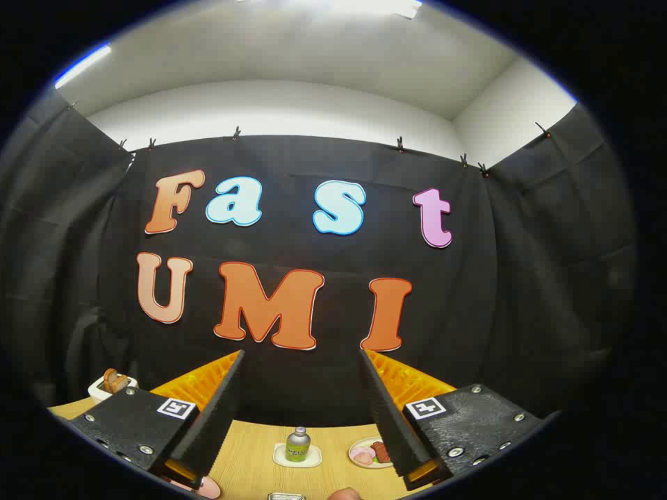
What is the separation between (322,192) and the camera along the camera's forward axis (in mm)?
816

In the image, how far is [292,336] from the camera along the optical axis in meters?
0.682

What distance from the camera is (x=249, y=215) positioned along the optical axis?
30.21 inches

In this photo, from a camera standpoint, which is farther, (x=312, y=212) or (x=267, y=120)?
(x=267, y=120)

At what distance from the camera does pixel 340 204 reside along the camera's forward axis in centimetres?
80.8

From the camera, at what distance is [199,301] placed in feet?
2.237

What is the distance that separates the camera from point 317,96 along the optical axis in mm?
1397

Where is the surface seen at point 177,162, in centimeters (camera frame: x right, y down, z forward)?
(-72.5, -49.9, 82.3)

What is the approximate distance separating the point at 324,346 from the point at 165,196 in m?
0.955

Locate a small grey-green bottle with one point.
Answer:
[298,444]

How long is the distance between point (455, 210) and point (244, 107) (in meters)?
1.377

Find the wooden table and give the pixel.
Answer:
(253, 457)

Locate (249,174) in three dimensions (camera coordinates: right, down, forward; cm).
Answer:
(-32.8, -35.1, 82.0)

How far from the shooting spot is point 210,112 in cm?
100.3

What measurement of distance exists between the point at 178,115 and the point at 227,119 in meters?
0.415

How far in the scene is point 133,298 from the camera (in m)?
0.662

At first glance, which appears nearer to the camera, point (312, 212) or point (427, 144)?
point (312, 212)

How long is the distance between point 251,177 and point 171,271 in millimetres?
526

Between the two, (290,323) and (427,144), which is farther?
(427,144)
